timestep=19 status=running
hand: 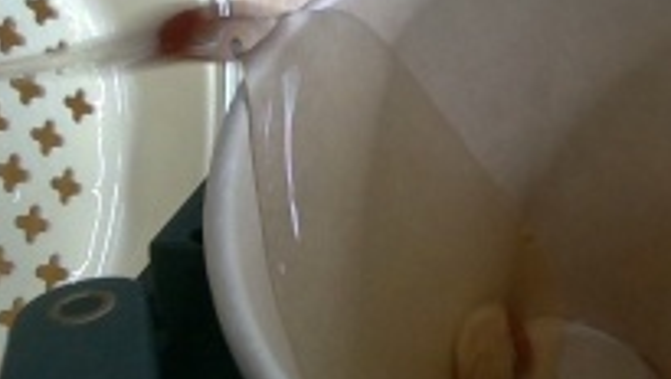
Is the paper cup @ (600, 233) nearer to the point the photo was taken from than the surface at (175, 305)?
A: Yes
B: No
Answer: B
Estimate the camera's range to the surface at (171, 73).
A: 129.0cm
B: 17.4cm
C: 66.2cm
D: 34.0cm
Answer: B
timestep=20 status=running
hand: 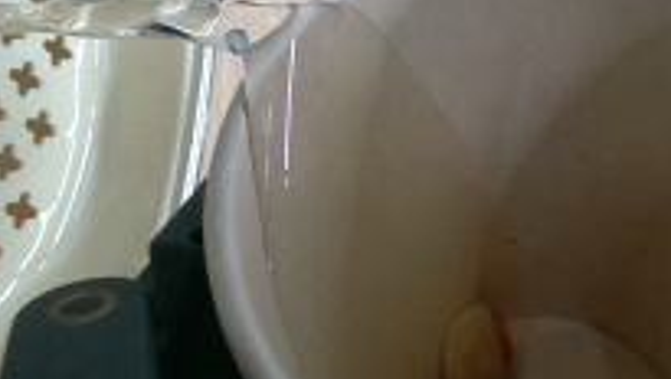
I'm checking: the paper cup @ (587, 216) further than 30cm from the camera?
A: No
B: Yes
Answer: A
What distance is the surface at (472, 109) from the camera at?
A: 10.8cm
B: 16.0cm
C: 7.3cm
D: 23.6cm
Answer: A
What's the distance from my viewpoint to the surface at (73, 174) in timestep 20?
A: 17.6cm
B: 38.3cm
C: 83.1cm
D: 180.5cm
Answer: A
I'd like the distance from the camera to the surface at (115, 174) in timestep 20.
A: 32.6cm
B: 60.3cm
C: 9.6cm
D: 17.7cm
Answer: D
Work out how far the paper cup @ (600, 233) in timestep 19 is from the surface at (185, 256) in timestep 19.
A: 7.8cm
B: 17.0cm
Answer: A
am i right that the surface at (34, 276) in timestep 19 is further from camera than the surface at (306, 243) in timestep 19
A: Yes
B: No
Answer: A
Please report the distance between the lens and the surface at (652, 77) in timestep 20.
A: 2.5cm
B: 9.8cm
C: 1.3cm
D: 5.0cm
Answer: B
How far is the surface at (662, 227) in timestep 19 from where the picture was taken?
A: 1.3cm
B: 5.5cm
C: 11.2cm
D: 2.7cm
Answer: C
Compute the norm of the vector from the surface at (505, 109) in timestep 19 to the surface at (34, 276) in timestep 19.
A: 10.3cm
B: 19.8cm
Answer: A
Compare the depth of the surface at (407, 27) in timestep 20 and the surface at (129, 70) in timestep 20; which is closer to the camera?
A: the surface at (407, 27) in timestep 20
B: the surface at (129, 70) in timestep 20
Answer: A
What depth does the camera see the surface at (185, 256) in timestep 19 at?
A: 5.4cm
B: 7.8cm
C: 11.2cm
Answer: B
